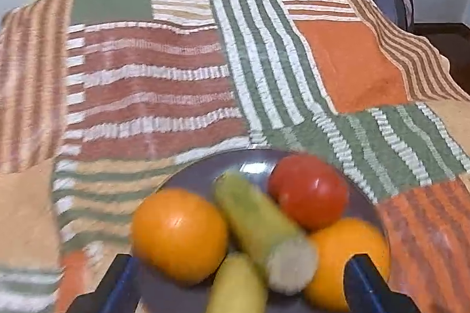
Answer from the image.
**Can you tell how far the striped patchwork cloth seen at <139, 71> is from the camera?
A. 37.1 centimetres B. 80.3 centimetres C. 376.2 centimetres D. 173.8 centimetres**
A

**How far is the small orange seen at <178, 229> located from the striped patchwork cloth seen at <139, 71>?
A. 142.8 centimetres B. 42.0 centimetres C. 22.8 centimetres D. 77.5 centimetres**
C

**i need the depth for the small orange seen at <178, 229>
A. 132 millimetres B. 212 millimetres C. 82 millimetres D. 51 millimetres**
B

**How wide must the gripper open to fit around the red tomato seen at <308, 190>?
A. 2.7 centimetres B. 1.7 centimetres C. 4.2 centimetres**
C

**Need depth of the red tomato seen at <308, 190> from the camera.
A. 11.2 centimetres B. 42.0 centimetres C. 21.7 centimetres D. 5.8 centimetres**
C

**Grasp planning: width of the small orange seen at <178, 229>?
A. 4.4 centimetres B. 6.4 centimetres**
B

